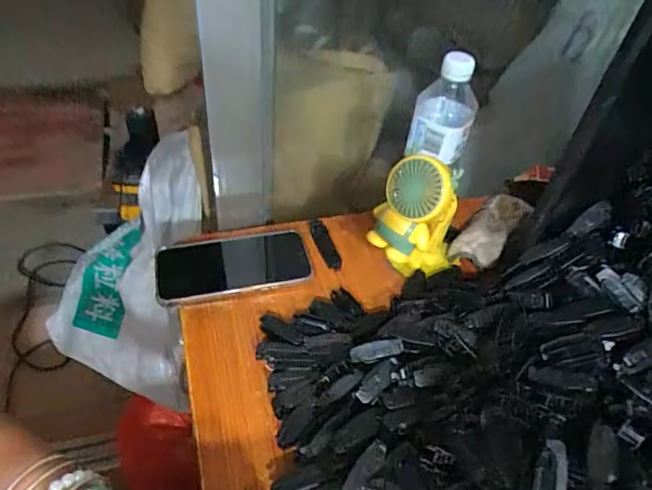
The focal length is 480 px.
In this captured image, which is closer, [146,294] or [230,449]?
[230,449]

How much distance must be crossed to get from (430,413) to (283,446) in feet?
0.41

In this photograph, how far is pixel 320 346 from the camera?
45.5 cm

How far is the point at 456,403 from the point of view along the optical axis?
0.36 meters

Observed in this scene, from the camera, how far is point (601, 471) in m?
0.34

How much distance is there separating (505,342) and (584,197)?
0.562 ft

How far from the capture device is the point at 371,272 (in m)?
0.55

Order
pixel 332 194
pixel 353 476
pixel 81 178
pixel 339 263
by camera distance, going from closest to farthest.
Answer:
pixel 353 476 → pixel 339 263 → pixel 332 194 → pixel 81 178

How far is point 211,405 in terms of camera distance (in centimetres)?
42.4

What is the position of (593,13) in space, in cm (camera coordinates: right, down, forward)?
(49.7, -42.9, 88.4)

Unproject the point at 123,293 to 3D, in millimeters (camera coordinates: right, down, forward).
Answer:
(-329, 79, 774)

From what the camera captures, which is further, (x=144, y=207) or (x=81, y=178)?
(x=81, y=178)

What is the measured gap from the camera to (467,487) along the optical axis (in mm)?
330

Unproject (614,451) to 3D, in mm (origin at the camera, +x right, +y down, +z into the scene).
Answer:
(209, 149, 344)

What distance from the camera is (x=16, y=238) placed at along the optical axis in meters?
1.38

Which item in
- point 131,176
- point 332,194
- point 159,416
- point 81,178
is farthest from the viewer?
point 81,178

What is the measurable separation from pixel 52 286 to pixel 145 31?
0.97 metres

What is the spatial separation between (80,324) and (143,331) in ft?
0.65

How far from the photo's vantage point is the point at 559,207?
469 millimetres

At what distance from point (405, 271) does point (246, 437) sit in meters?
0.25

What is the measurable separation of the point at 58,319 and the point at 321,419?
0.72 meters

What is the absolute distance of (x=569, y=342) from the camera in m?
0.40
